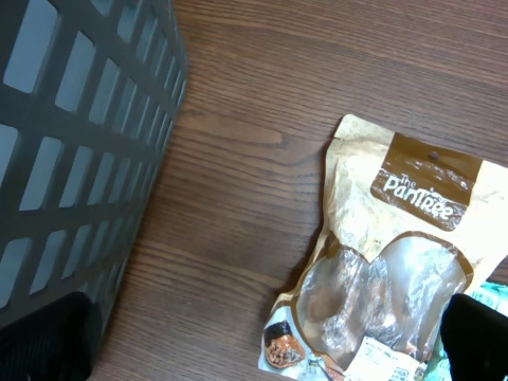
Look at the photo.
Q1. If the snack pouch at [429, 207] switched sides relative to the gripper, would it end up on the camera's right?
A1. no

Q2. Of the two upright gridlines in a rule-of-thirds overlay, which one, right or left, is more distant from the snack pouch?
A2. left

